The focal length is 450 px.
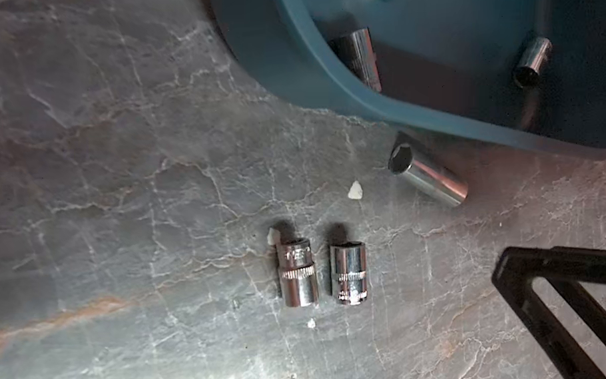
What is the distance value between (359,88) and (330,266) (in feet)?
0.320

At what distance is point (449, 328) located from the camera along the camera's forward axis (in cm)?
26.0

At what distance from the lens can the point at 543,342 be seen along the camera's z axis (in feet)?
0.471

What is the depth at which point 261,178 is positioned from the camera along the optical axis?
194 millimetres

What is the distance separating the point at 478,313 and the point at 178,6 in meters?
0.229

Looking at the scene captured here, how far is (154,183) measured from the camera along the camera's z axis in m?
0.172

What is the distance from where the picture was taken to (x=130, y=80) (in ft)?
0.553

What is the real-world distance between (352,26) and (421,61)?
4.6cm

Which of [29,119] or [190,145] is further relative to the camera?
[190,145]

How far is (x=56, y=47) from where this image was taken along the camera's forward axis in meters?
0.158

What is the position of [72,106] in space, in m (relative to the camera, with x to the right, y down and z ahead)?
(-0.071, -0.022, 0.160)

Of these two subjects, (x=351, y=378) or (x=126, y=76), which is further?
(x=351, y=378)

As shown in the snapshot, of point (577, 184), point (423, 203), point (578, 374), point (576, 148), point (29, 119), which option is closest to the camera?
point (578, 374)

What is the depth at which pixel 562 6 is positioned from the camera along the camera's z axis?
0.939 ft

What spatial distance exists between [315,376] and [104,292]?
0.326 ft

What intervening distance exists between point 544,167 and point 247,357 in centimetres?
25.0

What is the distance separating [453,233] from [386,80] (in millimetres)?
95

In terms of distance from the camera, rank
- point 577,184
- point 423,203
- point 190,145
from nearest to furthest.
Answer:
point 190,145 → point 423,203 → point 577,184

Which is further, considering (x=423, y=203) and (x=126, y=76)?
(x=423, y=203)

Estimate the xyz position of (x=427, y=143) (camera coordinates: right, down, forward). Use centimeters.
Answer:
(6.9, -2.3, 24.6)

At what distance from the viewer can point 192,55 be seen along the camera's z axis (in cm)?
18.0

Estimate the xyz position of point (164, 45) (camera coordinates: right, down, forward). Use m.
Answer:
(-0.046, -0.045, 0.175)

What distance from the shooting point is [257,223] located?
0.192 m
